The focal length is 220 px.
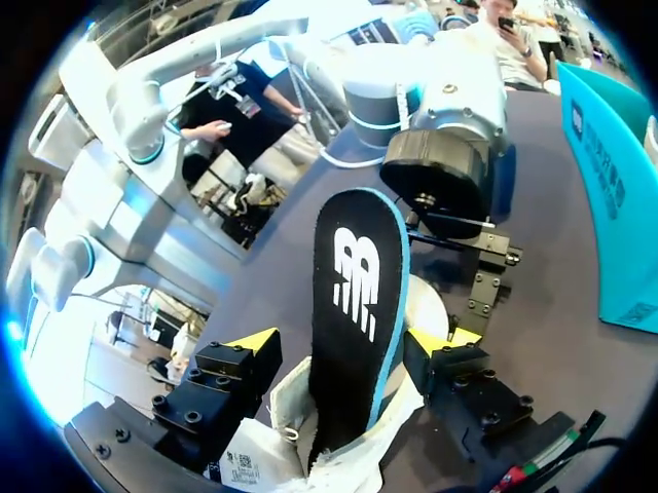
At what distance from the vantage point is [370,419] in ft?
0.30

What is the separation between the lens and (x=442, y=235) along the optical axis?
6.38 inches

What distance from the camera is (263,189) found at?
6.647 ft

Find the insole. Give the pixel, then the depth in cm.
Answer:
[355,309], 11.1 cm

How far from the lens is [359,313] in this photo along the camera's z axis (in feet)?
0.36

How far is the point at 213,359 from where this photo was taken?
2.54 inches

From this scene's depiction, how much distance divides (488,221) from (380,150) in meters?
0.36

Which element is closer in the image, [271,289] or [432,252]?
[432,252]

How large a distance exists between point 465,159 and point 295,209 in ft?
1.40

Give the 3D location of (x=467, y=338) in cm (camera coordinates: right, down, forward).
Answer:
(8.8, 6.1, 12.6)

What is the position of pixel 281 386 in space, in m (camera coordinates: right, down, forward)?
(-0.040, 0.086, 0.115)

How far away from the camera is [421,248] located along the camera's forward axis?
0.25 metres

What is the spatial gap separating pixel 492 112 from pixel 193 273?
2.804 feet

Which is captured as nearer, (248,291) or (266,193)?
(248,291)

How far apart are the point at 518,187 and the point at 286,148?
1.21 metres

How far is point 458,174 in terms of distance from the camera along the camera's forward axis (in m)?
0.10

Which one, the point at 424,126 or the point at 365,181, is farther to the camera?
the point at 365,181

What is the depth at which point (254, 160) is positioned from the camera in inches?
41.81
